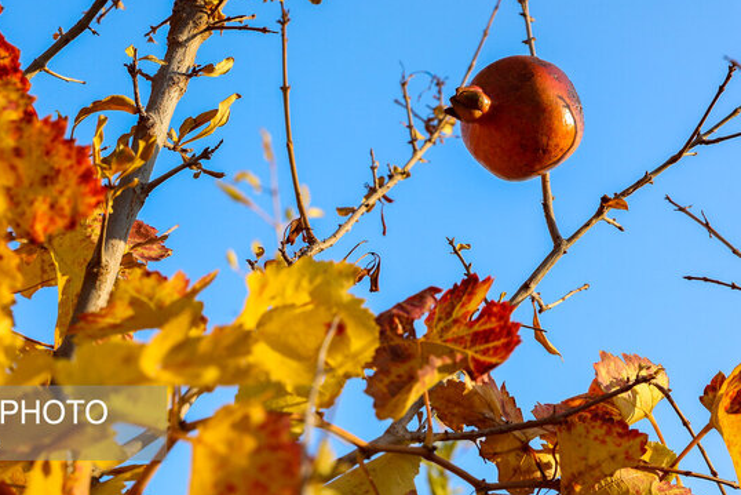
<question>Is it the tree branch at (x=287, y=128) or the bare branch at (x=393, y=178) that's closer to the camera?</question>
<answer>The tree branch</answer>
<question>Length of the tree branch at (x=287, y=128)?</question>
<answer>About 6.7 inches</answer>
